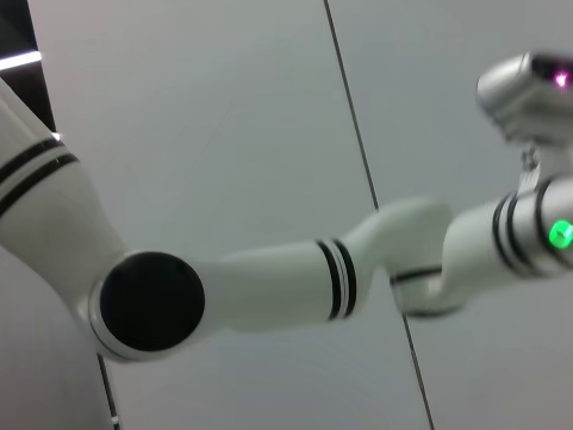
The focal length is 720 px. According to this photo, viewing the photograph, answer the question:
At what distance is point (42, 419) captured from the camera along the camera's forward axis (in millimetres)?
2378

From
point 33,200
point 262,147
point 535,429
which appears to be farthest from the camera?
point 262,147

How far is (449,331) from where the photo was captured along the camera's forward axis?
79.6cm

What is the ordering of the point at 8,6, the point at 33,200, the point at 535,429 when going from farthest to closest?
1. the point at 8,6
2. the point at 535,429
3. the point at 33,200

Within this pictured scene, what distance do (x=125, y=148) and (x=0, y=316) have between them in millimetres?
1670

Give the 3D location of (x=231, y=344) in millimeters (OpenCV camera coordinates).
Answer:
(-63, 149, 828)

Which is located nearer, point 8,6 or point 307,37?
point 307,37

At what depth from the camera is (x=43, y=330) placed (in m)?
2.535

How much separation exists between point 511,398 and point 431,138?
0.312m

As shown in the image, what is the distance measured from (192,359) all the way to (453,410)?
299 millimetres

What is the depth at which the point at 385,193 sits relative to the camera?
858mm

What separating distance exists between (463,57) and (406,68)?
6.9 cm

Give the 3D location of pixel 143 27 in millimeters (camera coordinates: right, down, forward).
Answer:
(-172, -226, 898)

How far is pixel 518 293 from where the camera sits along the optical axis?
0.794 m

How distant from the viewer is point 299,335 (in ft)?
2.683

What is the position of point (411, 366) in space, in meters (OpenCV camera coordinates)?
(0.140, 0.170, 0.797)

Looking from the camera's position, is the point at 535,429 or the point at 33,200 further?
the point at 535,429

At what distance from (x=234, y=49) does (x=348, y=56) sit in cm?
13.8

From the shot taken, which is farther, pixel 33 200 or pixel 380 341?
pixel 380 341

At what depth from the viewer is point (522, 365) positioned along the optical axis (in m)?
0.780

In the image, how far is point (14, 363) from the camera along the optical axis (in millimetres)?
2344

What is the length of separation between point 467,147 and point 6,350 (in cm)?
190.4

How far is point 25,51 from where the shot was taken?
3.275 meters
